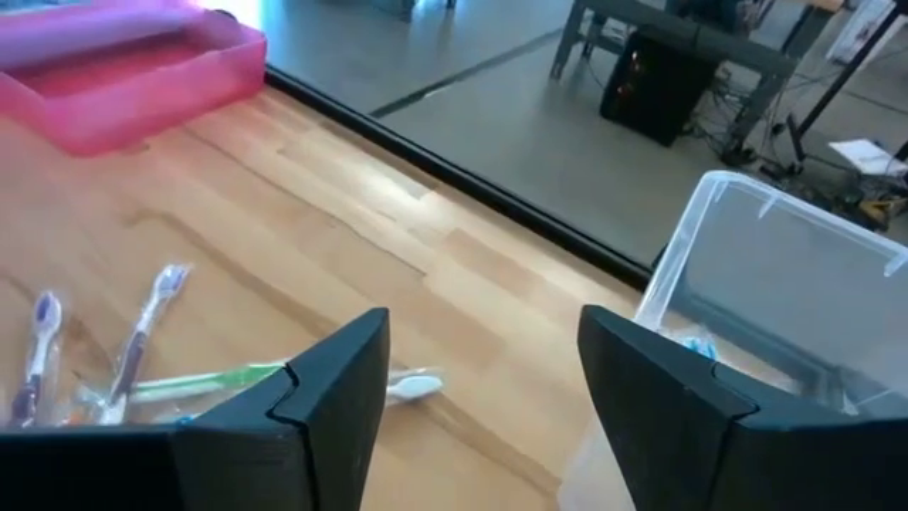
Question: Along the approach direction, how far is the toothbrush at column 48, row 310 past the fingertips?
Options: 30.5 cm | 18.5 cm
Answer: 18.5 cm

Question: is the toothbrush at column 48, row 310 more right than the gripper fingers
Options: No | Yes
Answer: No

